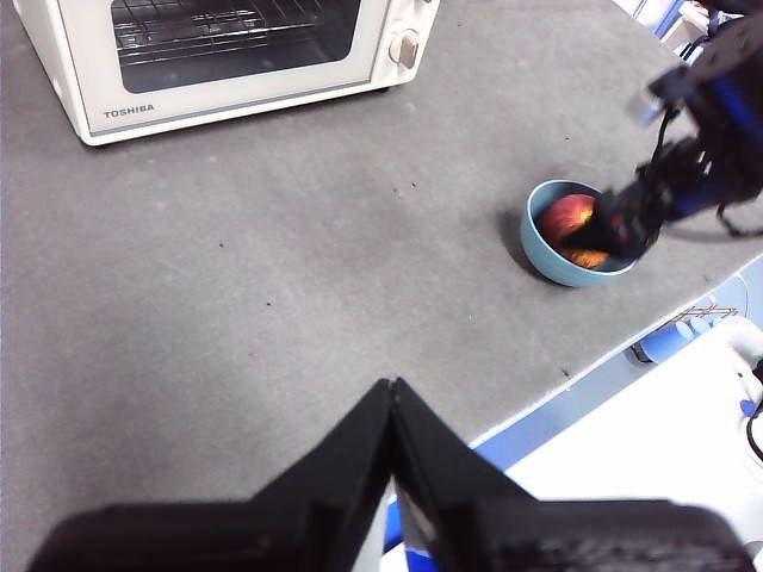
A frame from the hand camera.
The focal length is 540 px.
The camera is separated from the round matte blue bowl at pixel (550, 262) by 0.531 meters.
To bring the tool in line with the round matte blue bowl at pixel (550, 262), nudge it right.
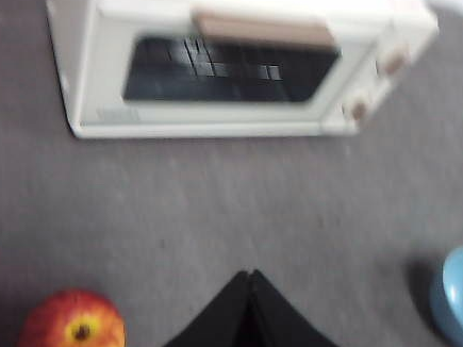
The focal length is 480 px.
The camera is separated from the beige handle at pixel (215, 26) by 0.392 meters.
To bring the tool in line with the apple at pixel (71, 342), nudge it left.
